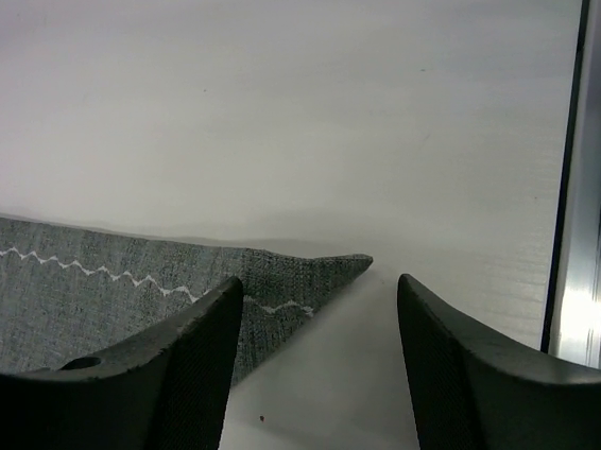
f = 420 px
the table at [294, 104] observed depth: 0.200 m
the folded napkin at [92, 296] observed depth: 0.218 m
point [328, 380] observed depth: 0.154 m
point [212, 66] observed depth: 0.236 m
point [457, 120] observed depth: 0.160 m
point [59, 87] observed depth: 0.305 m
